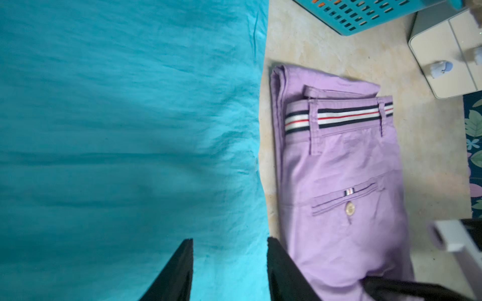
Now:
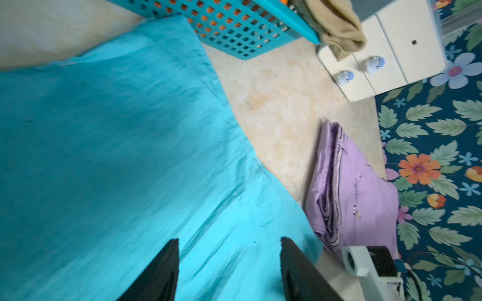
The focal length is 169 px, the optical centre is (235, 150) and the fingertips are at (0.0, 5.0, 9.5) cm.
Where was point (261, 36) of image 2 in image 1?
[386, 4]
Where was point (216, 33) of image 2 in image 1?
[337, 1]
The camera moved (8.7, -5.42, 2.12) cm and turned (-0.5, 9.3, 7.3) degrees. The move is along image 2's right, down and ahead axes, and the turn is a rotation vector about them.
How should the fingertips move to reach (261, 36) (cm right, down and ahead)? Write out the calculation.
Match in image 1: (386, 4)
Lens distortion: small
Without the rotation = (386, 4) rotated by (0.5, -9.3, -7.3) degrees = (327, 3)
Parallax in x = 327 − 261 = 66 px
Pixels from centre = 327 − 235 = 92 px
Depth = (focal length × move right − pixels from centre × move ahead) ÷ parallax = (169 × 8.7 − 92 × 2.12) ÷ 66 = (1470.3 − 195.04) ÷ 66 = 1275.26 ÷ 66 = 19.3 cm
Right of the camera ≈ 3.1 cm
Down from the camera ≈ -12.3 cm
Offset = (right, down, depth) − fingertips = (3.1, -12.3, 19.3) − (0.0, 5.0, 9.5) = (3.1, -17.3, 9.8) cm
Would closing now pinch that exact spot? no
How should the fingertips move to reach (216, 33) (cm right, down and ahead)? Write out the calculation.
Match in image 1: (337, 1)
Lens distortion: small
Without the rotation = (337, 1) rotated by (0.5, -9.3, -7.3) degrees = (285, 0)
Parallax in x = 285 − 216 = 69 px
Pixels from centre = 285 − 235 = 50 px
Depth = (focal length × move right − pixels from centre × move ahead) ÷ parallax = (169 × 8.7 − 50 × 2.12) ÷ 69 = (1470.3 − 106) ÷ 69 = 1364.3 ÷ 69 = 19.8 cm
Right of the camera ≈ -2.1 cm
Down from the camera ≈ -13.0 cm
Offset = (right, down, depth) − fingertips = (-2.1, -13.0, 19.8) − (0.0, 5.0, 9.5) = (-2.1, -18.0, 10.3) cm
Would closing now pinch that exact spot? no
